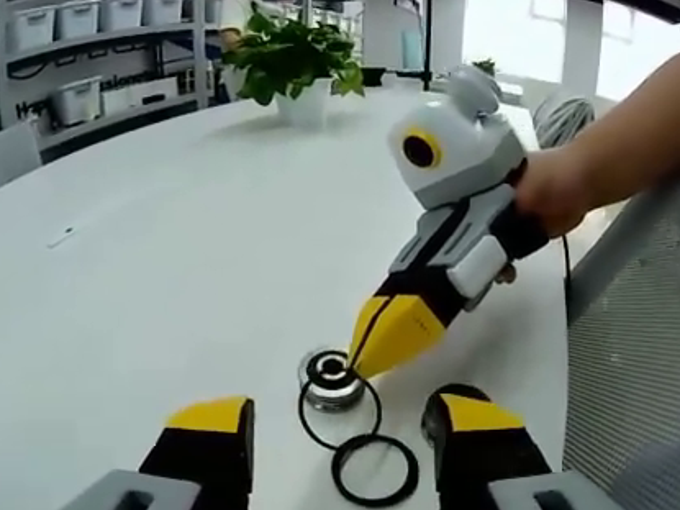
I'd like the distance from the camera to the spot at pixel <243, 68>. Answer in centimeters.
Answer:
Looks like 75 centimeters.
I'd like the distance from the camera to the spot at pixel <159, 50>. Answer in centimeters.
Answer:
Looks like 219 centimeters.
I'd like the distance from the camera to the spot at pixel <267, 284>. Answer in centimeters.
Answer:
Looks like 30 centimeters.
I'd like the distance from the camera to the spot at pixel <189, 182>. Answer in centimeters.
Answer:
Looks like 52 centimeters.
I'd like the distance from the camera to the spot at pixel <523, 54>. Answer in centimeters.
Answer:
Looks like 406 centimeters.
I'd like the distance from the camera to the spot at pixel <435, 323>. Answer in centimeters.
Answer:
Looks like 17 centimeters.
